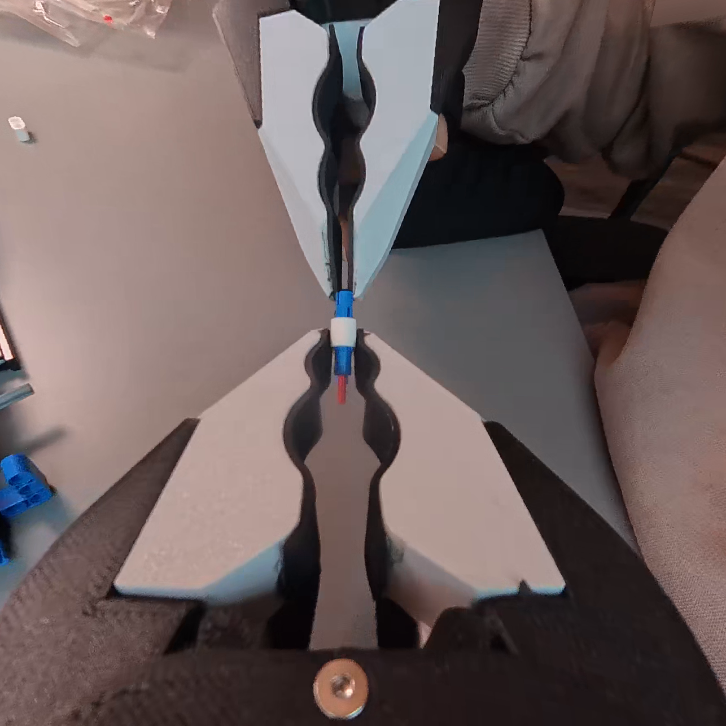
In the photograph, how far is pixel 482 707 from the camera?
0.158 feet

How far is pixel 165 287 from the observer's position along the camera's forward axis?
231 mm

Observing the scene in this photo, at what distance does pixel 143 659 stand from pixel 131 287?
209 mm

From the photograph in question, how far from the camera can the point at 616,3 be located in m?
0.256

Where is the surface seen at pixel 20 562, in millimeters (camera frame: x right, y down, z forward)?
(-116, 67, 145)

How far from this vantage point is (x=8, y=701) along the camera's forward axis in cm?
4.9

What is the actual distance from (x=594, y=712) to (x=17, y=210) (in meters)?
0.317

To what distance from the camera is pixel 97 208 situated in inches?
10.16

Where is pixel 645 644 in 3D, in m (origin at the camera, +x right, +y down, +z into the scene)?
(0.036, 0.036, 0.059)

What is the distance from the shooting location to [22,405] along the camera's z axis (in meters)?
0.179

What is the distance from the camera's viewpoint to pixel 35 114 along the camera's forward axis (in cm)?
30.4

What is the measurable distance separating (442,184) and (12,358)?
0.813 ft

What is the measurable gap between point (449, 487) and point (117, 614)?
0.177 ft

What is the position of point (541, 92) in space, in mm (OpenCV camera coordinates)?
(100, -153, 268)

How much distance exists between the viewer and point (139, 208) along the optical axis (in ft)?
0.866

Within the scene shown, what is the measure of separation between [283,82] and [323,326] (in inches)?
4.26

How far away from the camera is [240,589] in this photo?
63mm
